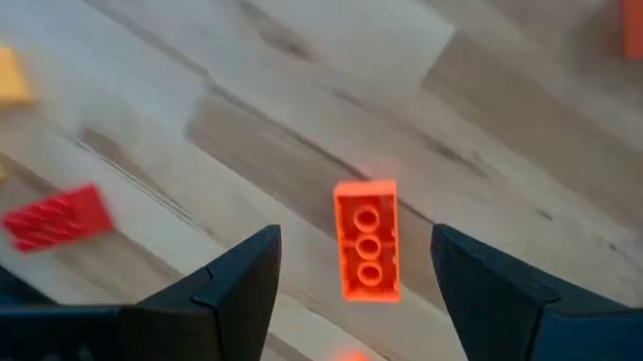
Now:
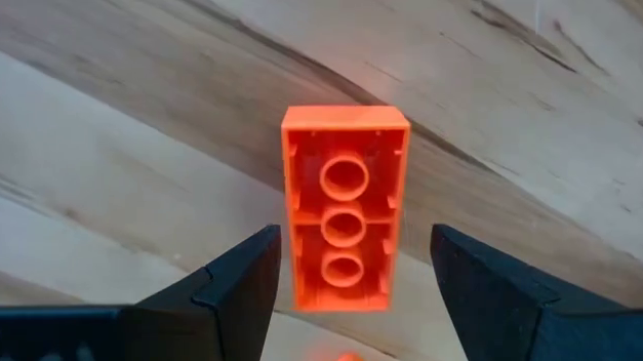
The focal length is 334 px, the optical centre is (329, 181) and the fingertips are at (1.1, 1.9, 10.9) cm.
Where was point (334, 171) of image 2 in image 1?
[361, 217]
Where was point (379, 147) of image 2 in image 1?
[382, 204]
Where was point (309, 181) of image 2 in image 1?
[348, 222]
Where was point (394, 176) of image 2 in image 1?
[392, 219]
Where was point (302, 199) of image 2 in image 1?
[345, 232]
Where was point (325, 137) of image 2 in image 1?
[355, 200]
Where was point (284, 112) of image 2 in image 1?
[335, 186]
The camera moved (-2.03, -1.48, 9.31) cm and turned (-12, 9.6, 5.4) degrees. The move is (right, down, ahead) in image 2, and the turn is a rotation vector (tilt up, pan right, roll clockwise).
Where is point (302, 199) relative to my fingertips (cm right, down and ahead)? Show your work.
Match in image 1: (345, 232)
Lens distortion: small
Corrected for the turn = (345, 232) rotated by (12, -9.6, -5.4) degrees = (290, 163)
Parallax in y = 163 - 199 = -36 px
Pixels from centre = 163 - 181 = -18 px
Depth = (focal length * move down - pixels from centre * move ahead) / parallax = (334 * (-1.48) - (-18) * 9.31) / (-36) = (-494.32 - (-167.58)) / (-36) = -326.74 / (-36) = 9.1 cm
Right of the camera = (x - centre x) * depth / focal length = (302 - 329) * 9.1 / 334 = -0.7 cm
Down from the camera = (y - centre y) * depth / focal length = (199 - 181) * 9.1 / 334 = 0.5 cm
Offset = (right, down, depth) - fingertips = (-0.7, 0.5, 9.1) - (1.1, 1.9, 10.9) = (-1.8, -1.4, -1.8) cm
If I closed now, would that point be between the fingertips? no
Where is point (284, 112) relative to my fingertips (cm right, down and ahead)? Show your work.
Match in image 1: (335, 186)
Lens distortion: small
Corrected for the turn = (335, 186) rotated by (12, -9.6, -5.4) degrees = (275, 117)
Parallax in x = 275 - 284 = -9 px, too small to triangulate
Depth ~ 10.6 cm
Right of the camera = (x - centre x) * depth / focal length = (284 - 329) * 10.6 / 334 = -1.4 cm
Down from the camera = (y - centre y) * depth / focal length = (112 - 181) * 10.6 / 334 = -2.2 cm
Offset = (right, down, depth) - fingertips = (-1.4, -2.2, 10.6) - (1.1, 1.9, 10.9) = (-2.5, -4.1, -0.3) cm
If I closed now, would that point be between the fingertips? no
